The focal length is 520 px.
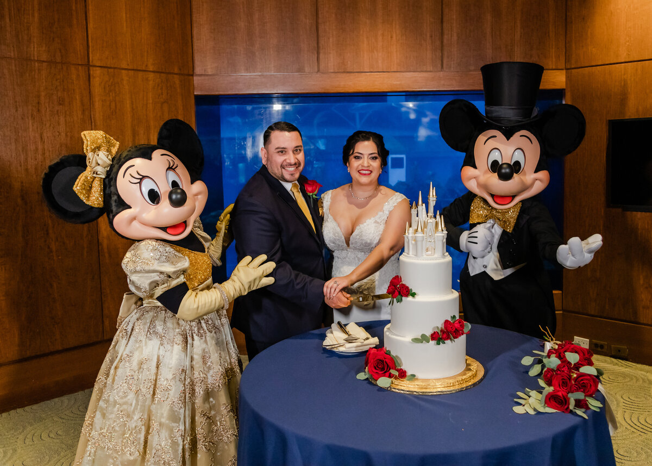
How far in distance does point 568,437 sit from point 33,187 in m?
3.09

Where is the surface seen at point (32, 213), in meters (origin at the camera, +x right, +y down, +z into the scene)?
(-1.77, -0.11, 3.15)

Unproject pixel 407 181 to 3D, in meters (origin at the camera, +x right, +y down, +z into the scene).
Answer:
(0.65, -0.41, 4.20)

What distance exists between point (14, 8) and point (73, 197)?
171 cm

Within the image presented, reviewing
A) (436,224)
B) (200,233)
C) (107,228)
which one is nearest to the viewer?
(436,224)

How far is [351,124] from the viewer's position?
4125 mm

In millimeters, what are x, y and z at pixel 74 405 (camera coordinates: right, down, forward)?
(-1561, 1068, 3250)

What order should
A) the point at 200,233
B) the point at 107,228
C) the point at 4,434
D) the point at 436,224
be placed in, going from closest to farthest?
the point at 436,224
the point at 200,233
the point at 4,434
the point at 107,228

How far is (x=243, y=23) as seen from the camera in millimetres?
3703

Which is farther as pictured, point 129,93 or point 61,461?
point 129,93

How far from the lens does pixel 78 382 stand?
3465 mm

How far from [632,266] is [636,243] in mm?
165

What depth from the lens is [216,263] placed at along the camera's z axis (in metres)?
2.47

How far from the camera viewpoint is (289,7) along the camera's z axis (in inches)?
146

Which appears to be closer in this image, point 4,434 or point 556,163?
point 4,434

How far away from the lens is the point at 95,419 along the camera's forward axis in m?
2.01

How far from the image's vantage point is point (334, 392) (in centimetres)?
163

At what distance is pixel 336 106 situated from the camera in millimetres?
4086

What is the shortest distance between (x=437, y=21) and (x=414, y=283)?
2.72 meters

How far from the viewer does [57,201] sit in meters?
2.07

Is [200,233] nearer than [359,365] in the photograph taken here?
No

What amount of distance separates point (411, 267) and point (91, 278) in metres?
2.51

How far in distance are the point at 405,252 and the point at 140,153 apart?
1.12m
